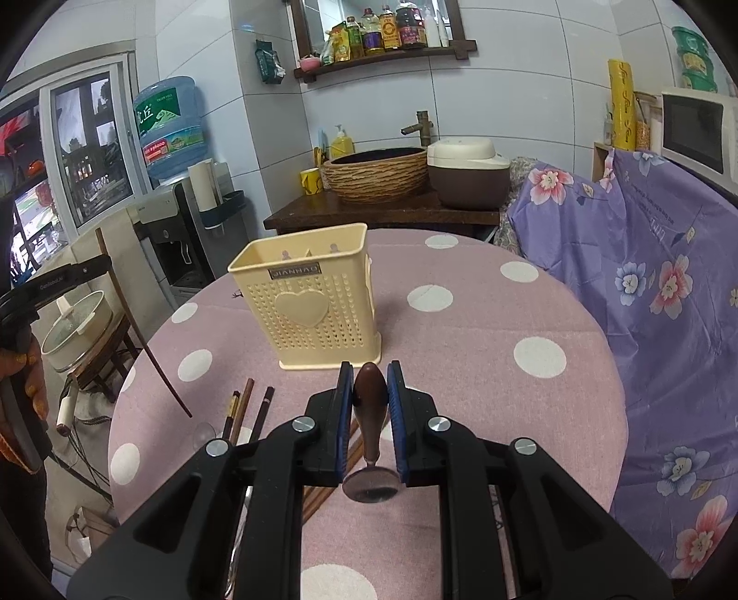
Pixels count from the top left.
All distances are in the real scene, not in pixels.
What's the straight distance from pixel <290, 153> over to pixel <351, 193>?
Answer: Roughly 44.0 cm in a straight line.
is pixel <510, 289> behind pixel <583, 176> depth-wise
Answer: No.
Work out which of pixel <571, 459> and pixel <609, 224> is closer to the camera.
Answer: Pixel <571, 459> is nearer the lens.
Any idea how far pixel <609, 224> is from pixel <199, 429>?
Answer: It's about 101.7 cm.
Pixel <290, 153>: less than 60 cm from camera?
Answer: No.
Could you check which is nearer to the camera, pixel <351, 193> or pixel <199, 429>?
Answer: pixel <199, 429>
